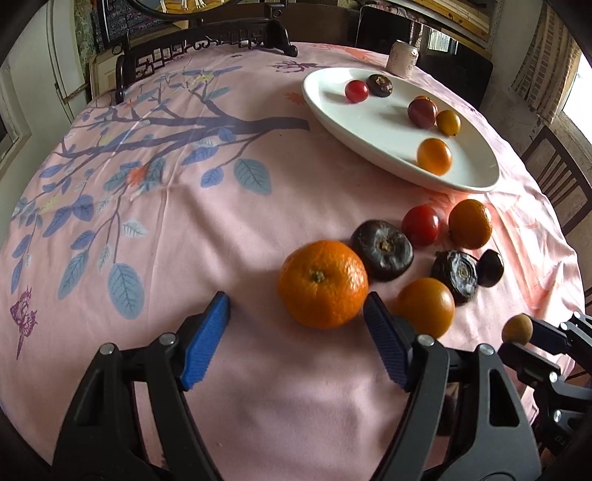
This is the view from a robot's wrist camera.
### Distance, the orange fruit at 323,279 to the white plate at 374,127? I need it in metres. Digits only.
0.20

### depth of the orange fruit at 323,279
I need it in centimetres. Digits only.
10

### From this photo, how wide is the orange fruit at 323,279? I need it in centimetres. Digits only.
4

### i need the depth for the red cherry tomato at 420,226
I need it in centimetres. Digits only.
13

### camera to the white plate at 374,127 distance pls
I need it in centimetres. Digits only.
22

